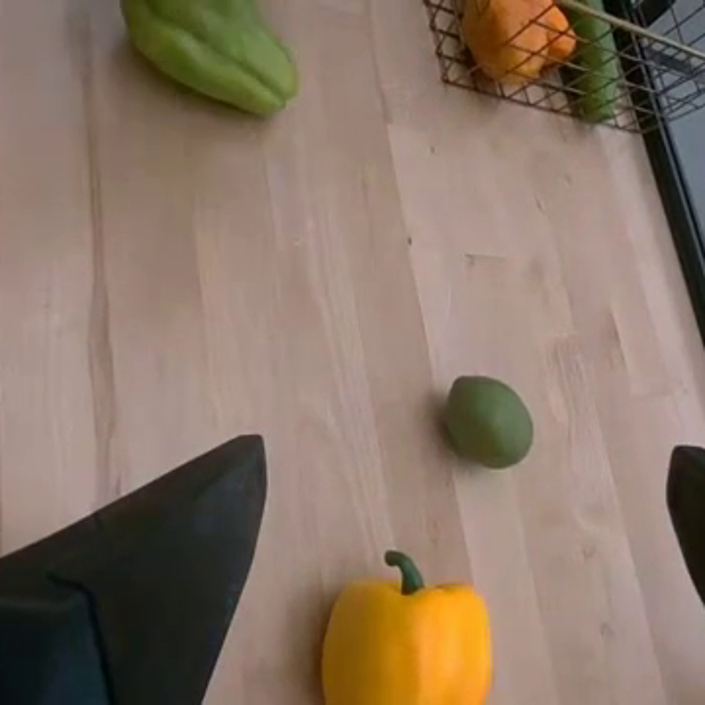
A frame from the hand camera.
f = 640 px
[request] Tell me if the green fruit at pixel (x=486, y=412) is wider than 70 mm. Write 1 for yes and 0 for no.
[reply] 0
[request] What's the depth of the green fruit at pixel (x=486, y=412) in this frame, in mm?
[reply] 372 mm
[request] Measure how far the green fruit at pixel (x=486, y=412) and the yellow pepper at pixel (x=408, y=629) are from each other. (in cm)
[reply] 13.6 cm
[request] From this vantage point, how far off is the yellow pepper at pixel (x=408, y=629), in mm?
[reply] 277 mm
